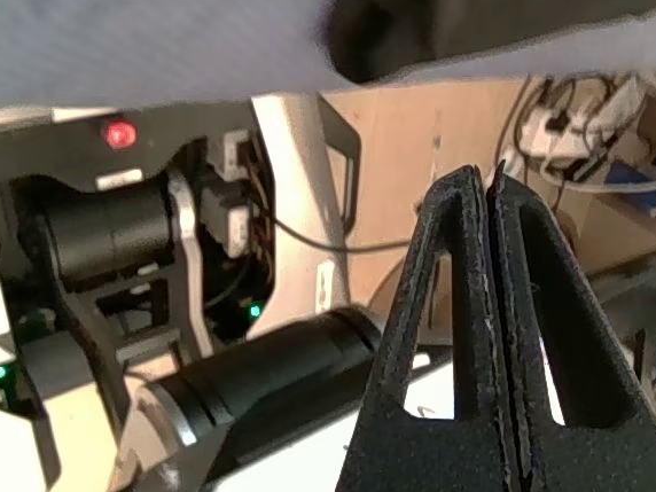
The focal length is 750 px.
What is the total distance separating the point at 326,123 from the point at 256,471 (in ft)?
1.685

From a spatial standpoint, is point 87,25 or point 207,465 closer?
point 87,25

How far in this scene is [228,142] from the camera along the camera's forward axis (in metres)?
0.846

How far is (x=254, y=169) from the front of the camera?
2.781ft

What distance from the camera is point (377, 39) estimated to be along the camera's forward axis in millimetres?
370

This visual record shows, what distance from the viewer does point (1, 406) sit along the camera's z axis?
30.82 inches

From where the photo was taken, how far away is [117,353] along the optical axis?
0.799 metres

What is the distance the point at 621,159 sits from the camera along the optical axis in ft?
5.290

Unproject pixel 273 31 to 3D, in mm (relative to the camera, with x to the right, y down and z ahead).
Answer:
(-24, -100, 353)

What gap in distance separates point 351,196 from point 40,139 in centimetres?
38.4

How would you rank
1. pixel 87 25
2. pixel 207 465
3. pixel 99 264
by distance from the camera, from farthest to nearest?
pixel 99 264 → pixel 207 465 → pixel 87 25

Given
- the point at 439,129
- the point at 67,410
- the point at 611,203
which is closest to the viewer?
the point at 67,410

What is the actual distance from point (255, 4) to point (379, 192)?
92.3 cm

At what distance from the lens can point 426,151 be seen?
1.264 meters

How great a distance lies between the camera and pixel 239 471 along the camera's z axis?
0.405 meters

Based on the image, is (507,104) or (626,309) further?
(507,104)

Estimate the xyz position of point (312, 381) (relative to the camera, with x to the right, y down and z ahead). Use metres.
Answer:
(-0.007, 0.087, 0.492)

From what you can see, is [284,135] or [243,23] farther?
[284,135]

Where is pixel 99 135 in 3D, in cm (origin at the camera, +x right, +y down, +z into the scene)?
(-19.5, -9.7, 67.9)

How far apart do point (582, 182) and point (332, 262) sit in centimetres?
87.4

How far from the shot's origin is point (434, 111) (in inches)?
48.03

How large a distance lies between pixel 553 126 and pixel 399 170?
1.161ft

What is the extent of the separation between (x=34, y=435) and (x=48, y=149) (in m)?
0.319
